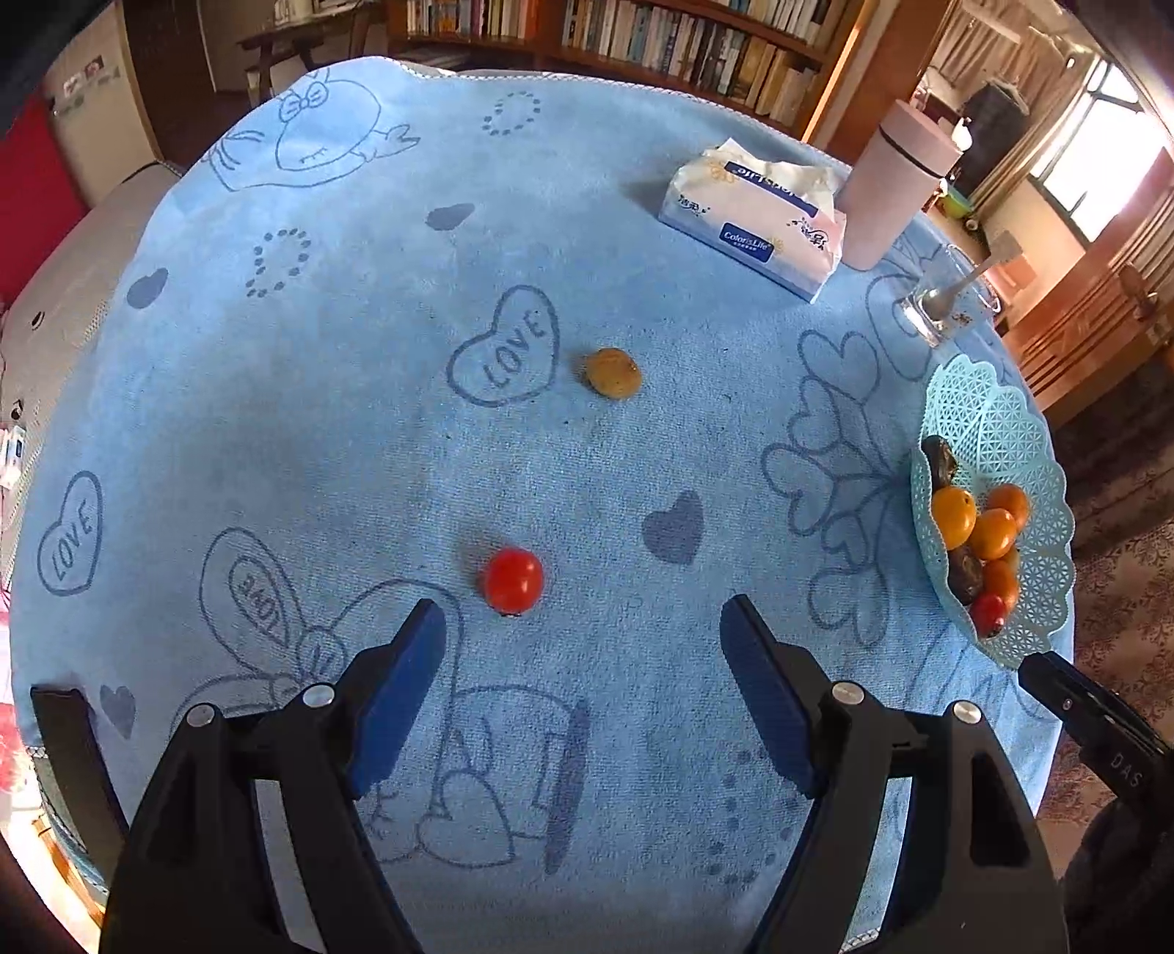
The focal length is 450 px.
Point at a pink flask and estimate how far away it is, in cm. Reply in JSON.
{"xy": [891, 191], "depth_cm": 23.0}
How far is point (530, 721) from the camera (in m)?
0.18
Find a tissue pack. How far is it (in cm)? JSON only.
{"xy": [748, 213], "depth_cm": 24.6}
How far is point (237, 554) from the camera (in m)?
0.18
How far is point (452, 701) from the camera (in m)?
0.17
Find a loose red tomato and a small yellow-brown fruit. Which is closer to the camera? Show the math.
Loose red tomato: pixel (513, 579), depth ~ 17.7 cm
Small yellow-brown fruit: pixel (613, 372), depth ~ 21.8 cm
Compare the depths: 17.7 < 21.8
Answer: loose red tomato
